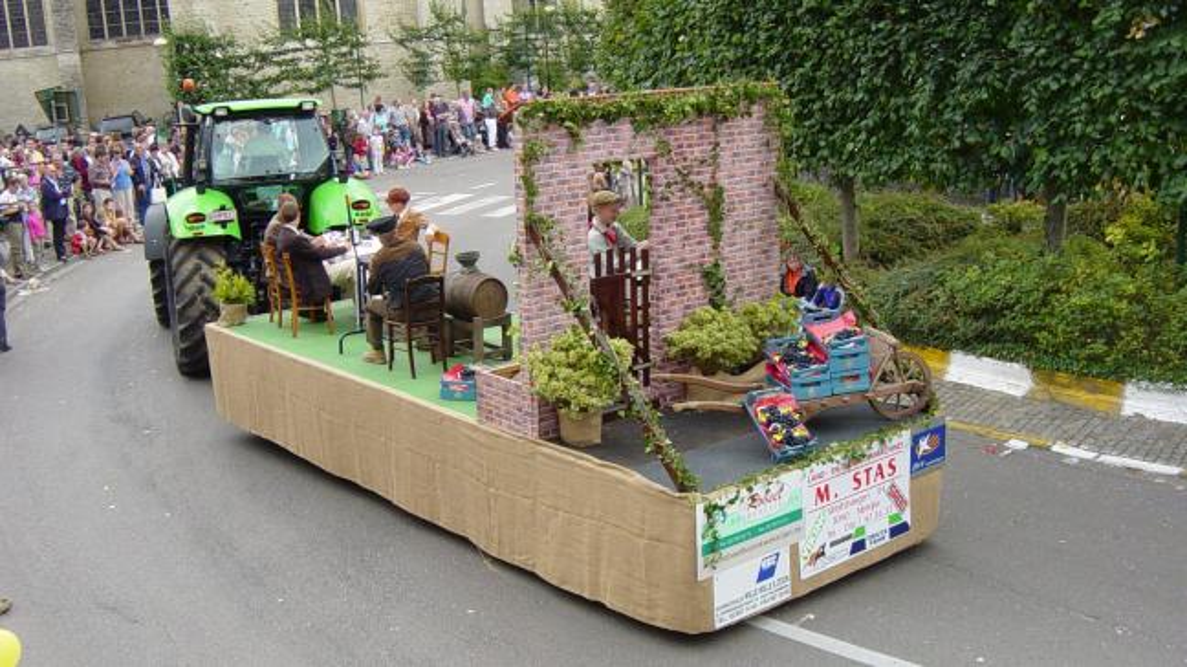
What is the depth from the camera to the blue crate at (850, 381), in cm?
842.2
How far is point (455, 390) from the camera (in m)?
9.22
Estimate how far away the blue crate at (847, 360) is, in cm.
838.3
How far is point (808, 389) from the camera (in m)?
8.34
